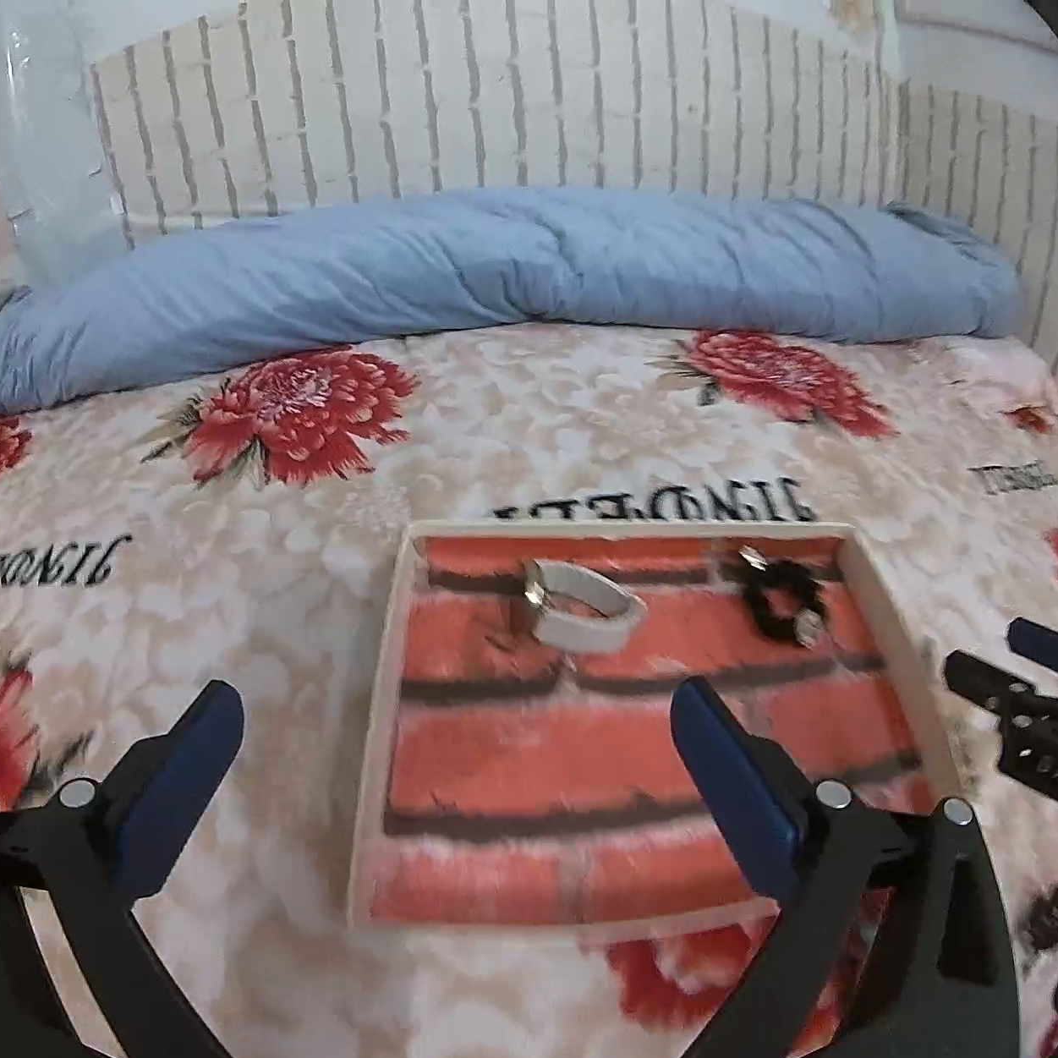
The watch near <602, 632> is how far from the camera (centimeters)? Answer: 27.6 centimeters, roughly.
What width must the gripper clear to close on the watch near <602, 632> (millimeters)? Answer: I'd put it at 66 millimeters.
